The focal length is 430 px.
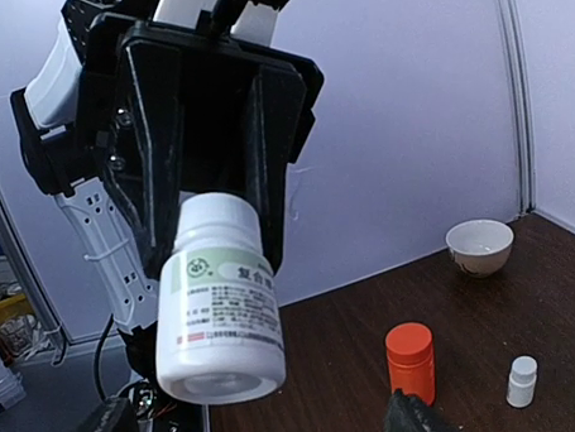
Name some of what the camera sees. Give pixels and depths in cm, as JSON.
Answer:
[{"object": "bottle", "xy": [219, 296], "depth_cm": 9.4}]

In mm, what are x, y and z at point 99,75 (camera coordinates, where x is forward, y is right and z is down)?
(158, -77, -58)

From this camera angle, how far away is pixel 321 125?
72.0 centimetres

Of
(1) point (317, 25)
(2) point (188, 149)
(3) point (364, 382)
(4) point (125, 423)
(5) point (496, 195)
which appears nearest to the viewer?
(4) point (125, 423)

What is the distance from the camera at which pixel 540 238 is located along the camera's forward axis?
722mm

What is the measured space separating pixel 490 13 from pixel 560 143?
285 millimetres

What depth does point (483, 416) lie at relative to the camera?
43.4 cm

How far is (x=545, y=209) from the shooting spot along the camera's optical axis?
813 mm

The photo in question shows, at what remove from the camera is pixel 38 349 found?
737 mm

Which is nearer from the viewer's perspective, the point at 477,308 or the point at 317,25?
the point at 477,308

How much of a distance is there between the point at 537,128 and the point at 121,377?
0.906 m

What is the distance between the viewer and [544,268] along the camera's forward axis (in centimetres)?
64.2

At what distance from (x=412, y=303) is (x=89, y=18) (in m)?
0.602

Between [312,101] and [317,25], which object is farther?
[317,25]

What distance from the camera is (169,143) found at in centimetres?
12.4

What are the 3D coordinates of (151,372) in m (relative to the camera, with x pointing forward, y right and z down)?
(0.518, -0.175, 0.206)

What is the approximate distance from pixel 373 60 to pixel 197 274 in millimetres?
684

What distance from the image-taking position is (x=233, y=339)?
0.087m
